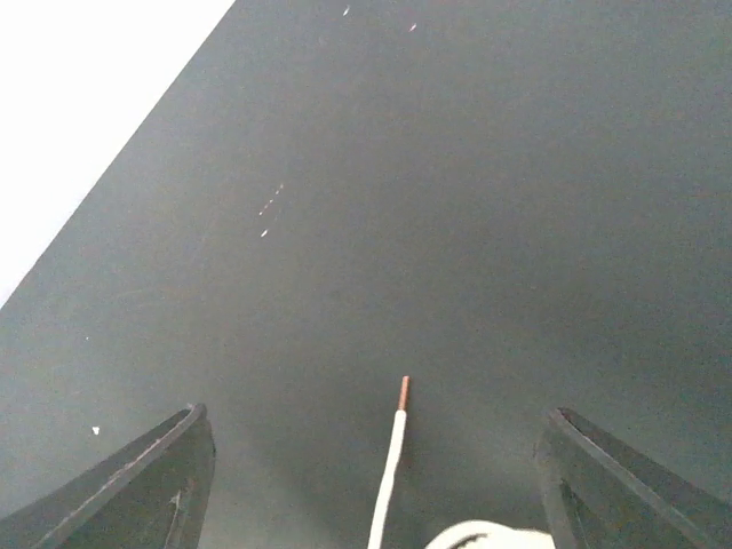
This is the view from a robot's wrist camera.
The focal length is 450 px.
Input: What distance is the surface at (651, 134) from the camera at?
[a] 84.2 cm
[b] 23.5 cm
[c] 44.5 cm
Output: [b] 23.5 cm
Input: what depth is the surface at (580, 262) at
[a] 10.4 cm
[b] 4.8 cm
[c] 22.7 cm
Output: [c] 22.7 cm
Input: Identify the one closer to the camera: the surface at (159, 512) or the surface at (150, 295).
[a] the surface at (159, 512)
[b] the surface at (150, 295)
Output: [a] the surface at (159, 512)
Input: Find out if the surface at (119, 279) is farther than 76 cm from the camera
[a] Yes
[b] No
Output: [b] No
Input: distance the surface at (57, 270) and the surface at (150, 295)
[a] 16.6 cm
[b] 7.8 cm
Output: [a] 16.6 cm
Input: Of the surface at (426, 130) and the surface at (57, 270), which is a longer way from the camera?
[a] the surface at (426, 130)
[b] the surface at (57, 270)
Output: [b] the surface at (57, 270)
